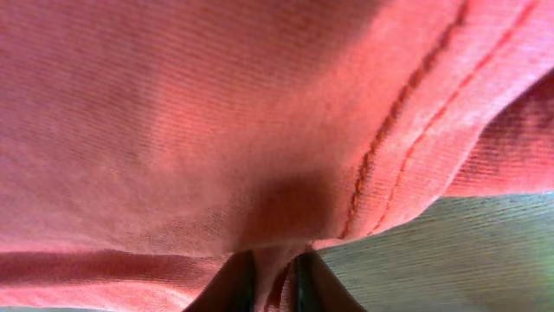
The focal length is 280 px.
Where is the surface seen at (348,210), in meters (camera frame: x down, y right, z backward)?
(0.015, 0.020, -0.074)

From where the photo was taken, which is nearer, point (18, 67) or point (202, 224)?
point (18, 67)

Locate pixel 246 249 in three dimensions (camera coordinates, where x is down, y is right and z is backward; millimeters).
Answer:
(28, -9, -85)

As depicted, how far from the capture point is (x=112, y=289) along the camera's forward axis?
0.115m

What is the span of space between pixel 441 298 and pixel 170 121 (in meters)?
0.108

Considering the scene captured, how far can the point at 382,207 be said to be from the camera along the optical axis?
0.238ft

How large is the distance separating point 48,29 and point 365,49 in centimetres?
6.7

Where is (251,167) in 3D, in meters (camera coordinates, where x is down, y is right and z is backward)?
(0.003, -0.006, -0.072)

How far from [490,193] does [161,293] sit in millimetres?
119

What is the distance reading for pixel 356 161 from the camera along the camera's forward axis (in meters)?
0.067

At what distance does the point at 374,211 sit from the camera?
0.240ft

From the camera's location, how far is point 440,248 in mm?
85

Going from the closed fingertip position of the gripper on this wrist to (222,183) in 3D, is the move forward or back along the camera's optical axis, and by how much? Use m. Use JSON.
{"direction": "back", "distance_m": 0.018}

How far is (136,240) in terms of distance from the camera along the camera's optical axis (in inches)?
3.78

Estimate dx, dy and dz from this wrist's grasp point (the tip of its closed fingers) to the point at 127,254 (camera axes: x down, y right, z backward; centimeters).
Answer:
(0.3, -5.6, -1.3)

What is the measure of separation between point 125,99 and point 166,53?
0.053 feet

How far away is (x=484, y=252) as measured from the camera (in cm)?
8.4

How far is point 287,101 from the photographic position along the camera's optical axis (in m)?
0.061

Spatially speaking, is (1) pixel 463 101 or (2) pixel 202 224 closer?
(1) pixel 463 101

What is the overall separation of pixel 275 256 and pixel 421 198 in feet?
0.139

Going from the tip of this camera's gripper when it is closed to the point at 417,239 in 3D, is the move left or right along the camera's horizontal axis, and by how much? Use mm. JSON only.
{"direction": "right", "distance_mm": 43}

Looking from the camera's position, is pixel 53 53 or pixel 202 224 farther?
pixel 202 224

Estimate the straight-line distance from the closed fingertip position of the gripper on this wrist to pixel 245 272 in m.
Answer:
0.024

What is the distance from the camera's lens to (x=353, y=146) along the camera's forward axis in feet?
0.214

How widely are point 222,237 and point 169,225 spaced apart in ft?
0.060
